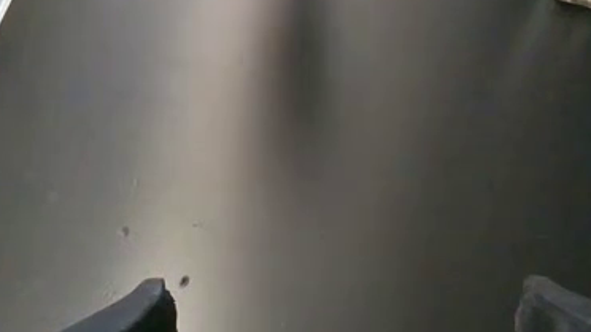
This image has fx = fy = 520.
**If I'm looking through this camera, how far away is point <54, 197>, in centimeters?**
about 28.5cm

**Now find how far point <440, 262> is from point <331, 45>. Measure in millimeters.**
about 163mm

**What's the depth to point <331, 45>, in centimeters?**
about 35.3cm

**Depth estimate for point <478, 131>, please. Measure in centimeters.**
about 32.5cm

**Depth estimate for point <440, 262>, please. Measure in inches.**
about 10.9in

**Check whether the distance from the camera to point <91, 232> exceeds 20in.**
no

